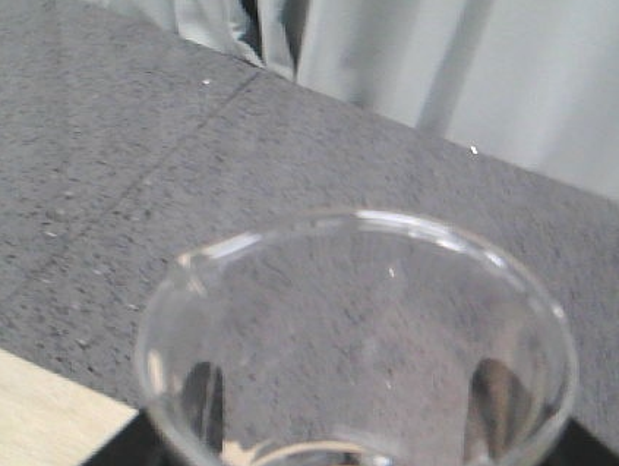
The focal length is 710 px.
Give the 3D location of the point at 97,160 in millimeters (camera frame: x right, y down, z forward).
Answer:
(-133, -46, 460)

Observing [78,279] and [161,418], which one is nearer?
[161,418]

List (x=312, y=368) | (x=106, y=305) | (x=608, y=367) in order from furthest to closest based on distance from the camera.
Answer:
(x=608, y=367) → (x=106, y=305) → (x=312, y=368)

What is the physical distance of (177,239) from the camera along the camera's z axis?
0.419m

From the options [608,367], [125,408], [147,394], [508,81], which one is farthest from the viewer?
[508,81]

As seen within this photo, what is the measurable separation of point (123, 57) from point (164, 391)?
51.5cm

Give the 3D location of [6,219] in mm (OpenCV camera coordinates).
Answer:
(-166, -8, 408)

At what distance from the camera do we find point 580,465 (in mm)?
81

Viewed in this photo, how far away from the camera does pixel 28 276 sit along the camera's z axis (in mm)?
380

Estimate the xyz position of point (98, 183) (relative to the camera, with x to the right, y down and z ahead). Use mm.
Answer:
(-127, -30, 444)

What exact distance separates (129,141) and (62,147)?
0.041 m

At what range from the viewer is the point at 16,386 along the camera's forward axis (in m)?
0.310

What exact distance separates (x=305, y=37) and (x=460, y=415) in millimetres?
479

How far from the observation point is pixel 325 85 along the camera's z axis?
1.864 ft

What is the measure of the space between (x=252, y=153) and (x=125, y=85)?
0.112m

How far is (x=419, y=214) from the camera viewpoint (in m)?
0.476

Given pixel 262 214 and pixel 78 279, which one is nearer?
pixel 78 279

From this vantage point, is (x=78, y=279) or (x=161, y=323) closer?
(x=161, y=323)

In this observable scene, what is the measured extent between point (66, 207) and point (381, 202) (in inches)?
7.70

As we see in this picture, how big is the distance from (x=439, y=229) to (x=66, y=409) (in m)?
0.253

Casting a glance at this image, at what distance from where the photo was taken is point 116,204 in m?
0.433

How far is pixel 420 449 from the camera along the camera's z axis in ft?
0.383

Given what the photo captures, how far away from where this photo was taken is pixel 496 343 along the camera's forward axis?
96 mm
